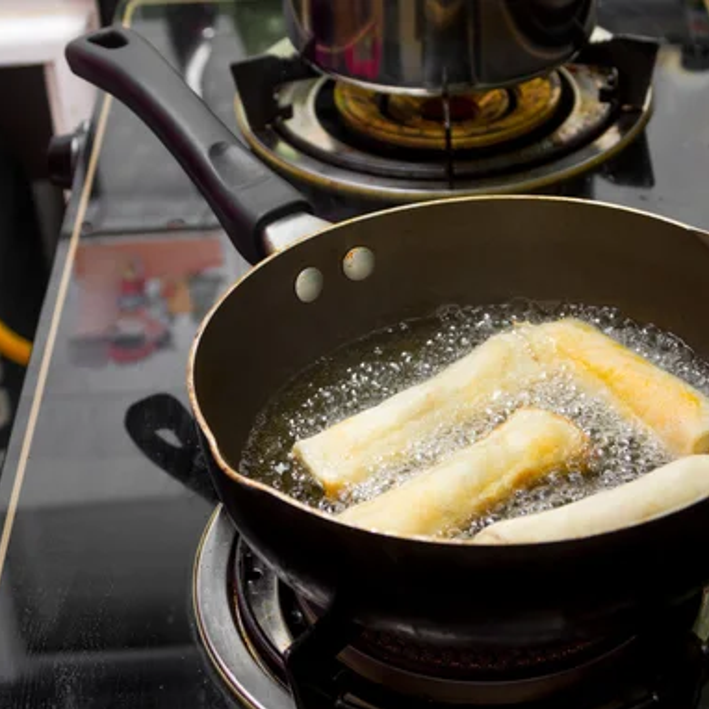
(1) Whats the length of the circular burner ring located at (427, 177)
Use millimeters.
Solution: In real life, the circular burner ring located at (427, 177) is about 194mm long.
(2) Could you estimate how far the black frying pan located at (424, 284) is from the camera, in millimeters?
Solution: The distance from the camera to the black frying pan located at (424, 284) is 760mm.
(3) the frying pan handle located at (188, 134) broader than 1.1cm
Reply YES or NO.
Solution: YES
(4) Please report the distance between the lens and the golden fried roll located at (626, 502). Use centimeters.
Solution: The golden fried roll located at (626, 502) sits 62.8cm from the camera.
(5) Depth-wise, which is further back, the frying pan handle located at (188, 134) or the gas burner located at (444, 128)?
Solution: Out of the frying pan handle located at (188, 134) and the gas burner located at (444, 128), the one further from the camera is the gas burner.
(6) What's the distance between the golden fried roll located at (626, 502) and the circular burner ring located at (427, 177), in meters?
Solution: As the crow flies, the golden fried roll located at (626, 502) to the circular burner ring located at (427, 177) is 0.304m.
